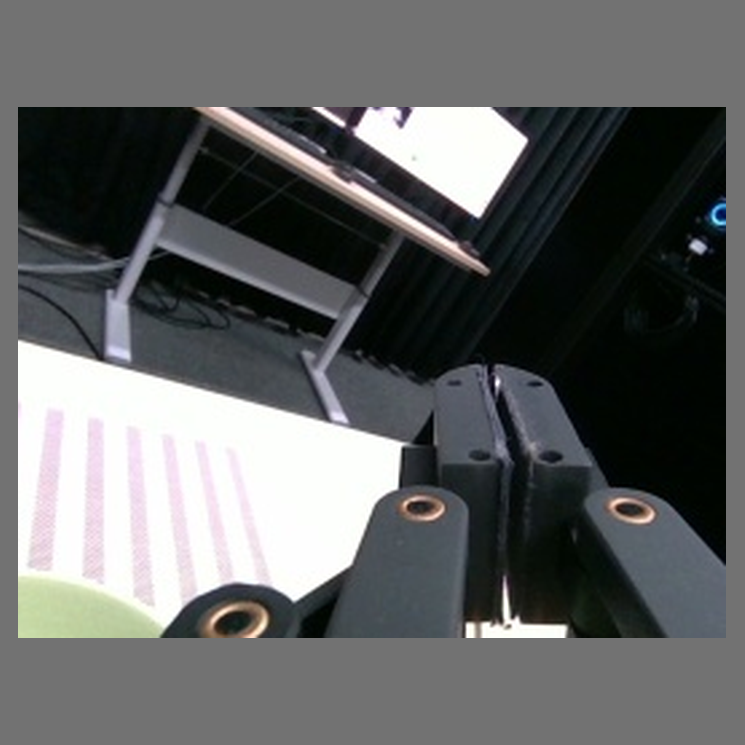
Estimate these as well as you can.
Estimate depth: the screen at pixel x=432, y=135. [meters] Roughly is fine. I'd say 2.0 meters.
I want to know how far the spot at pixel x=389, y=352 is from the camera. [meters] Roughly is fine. Roughly 2.8 meters.
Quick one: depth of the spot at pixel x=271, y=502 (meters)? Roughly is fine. Approximately 0.4 meters.
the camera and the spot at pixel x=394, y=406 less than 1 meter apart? no
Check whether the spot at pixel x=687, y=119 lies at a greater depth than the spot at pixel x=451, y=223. no
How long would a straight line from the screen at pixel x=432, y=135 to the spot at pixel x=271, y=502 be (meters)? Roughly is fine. roughly 1.8 meters
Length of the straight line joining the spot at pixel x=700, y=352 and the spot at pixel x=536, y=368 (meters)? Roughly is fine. Best guess: 0.5 meters.
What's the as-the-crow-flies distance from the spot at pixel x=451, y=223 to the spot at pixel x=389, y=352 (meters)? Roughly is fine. Approximately 0.7 meters.
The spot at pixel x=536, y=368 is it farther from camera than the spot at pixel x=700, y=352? yes
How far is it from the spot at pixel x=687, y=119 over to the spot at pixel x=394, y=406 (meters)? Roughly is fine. That's roughly 1.5 meters.
